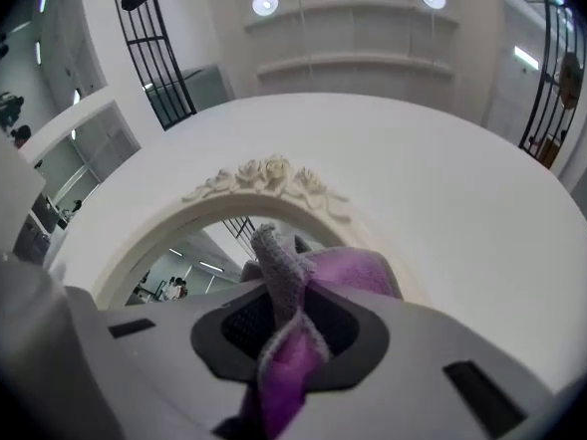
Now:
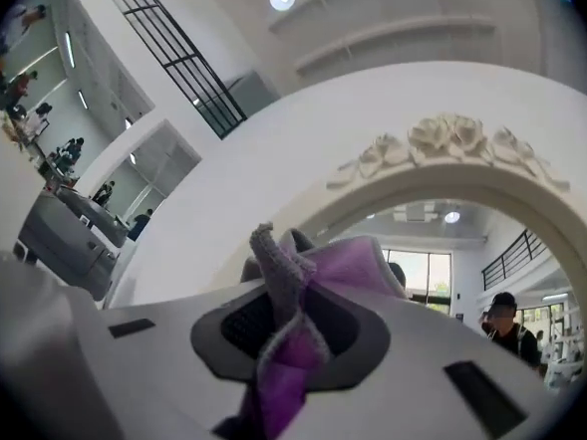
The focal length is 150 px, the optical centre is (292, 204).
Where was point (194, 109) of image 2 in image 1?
[144, 93]
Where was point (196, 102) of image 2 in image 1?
[148, 86]
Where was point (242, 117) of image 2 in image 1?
[191, 111]
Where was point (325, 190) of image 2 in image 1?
[178, 204]
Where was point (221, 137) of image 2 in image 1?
[165, 128]
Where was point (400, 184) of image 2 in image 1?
[220, 205]
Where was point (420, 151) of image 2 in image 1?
[233, 185]
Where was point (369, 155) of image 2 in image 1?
[206, 184]
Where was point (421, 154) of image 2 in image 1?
[233, 187]
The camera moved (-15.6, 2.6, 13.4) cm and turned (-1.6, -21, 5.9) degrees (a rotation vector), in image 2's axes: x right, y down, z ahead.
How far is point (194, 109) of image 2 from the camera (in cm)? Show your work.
Same point in image 1: (144, 93)
Lens distortion: too large to triangulate
Estimated depth: about 175.3 cm
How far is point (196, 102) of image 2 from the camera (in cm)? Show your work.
Same point in image 1: (148, 86)
Lens distortion: too large to triangulate
Estimated depth: about 193.8 cm
